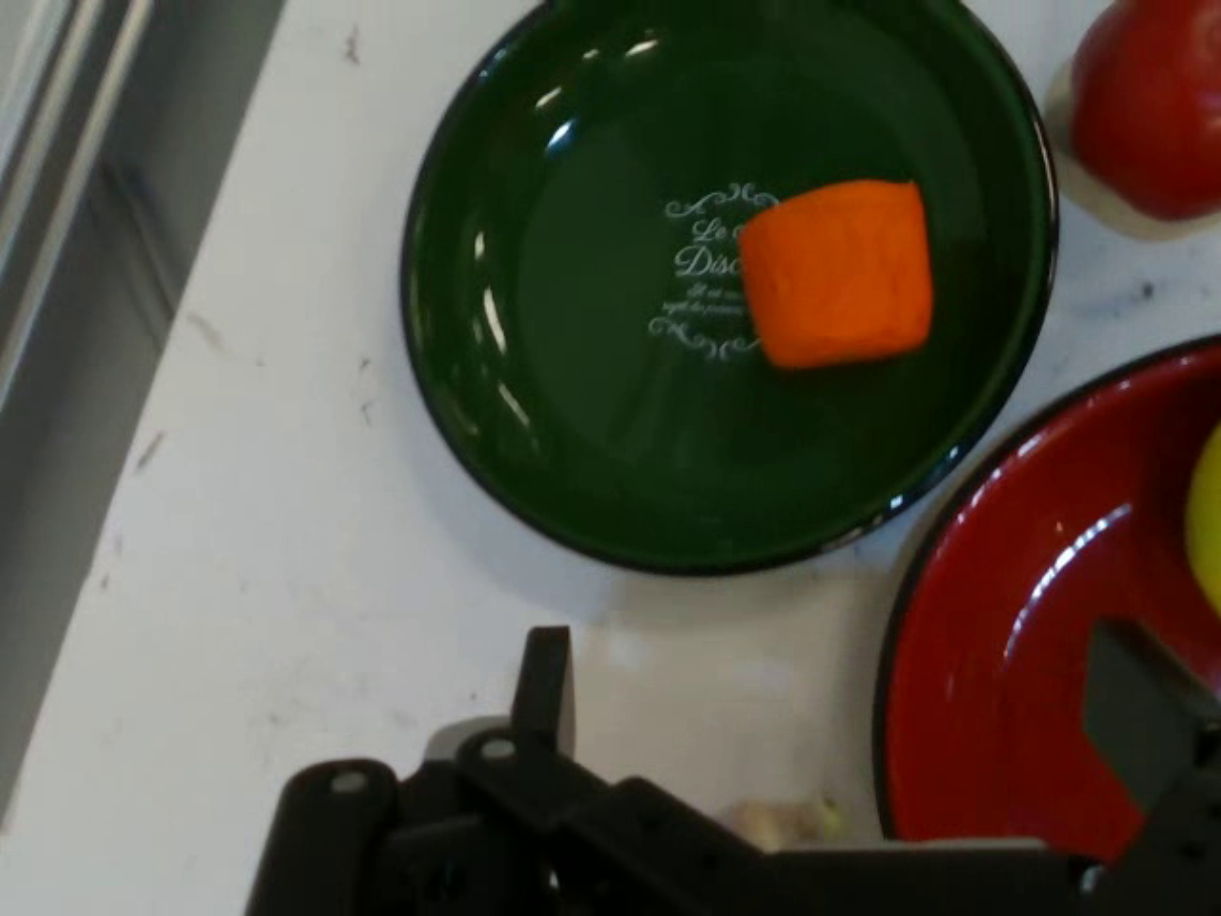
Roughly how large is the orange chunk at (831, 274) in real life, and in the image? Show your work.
Physical span ≈ 5.7 cm
Edge pixels: (746, 286), (929, 261)
Apparent span = √((929 - 746)² + (286 - 261)²) = 185 px
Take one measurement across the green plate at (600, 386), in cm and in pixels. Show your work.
Physical span ≈ 22.2 cm
Edge pixels: (403, 286), (1048, 286)
Apparent span = 1048 - 403 = 645 px
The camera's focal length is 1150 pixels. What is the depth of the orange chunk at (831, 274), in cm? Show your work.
Depth = focal length × physical span / apparent span = 1150 × 5.7 / 185 = 35.4 cm
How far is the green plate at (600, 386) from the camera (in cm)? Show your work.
Depth = focal length × physical span / apparent span = 1150 × 22.2 / 645 = 39.6 cm
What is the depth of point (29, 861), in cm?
46.5
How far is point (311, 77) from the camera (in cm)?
48.6
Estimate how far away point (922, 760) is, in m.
0.350
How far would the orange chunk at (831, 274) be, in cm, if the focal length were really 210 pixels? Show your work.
Depth = focal length × physical span / apparent span = 210 × 5.7 / 185 = 6.5 cm
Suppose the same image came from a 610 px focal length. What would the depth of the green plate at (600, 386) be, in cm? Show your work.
Depth = focal length × physical span / apparent span = 610 × 22.2 / 645 = 21.0 cm
